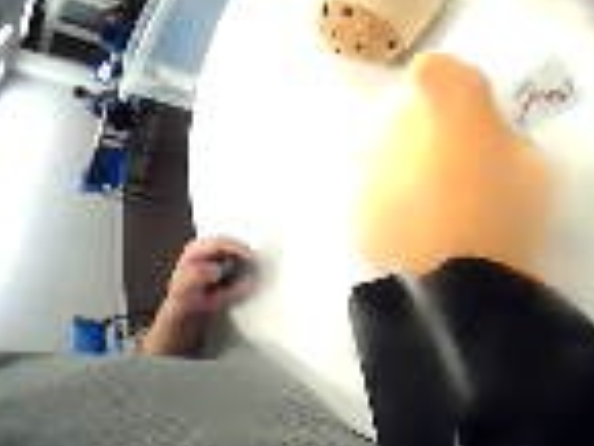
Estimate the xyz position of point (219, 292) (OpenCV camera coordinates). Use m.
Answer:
(-0.098, 0.087, 0.392)

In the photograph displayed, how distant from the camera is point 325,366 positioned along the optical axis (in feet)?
0.924

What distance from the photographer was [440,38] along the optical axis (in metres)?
0.237

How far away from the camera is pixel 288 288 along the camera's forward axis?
337 millimetres

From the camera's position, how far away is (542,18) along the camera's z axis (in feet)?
0.550

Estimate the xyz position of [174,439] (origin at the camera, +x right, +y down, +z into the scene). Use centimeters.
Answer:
(-8.1, 13.4, 16.8)

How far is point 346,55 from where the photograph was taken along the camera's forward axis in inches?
10.55

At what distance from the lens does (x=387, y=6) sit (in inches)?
8.15

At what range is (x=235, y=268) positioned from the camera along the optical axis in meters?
0.409

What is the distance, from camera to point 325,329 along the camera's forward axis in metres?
0.288

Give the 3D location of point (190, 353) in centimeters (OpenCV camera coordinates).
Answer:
(-14.9, 17.8, 41.0)

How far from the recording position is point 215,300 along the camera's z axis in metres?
0.392
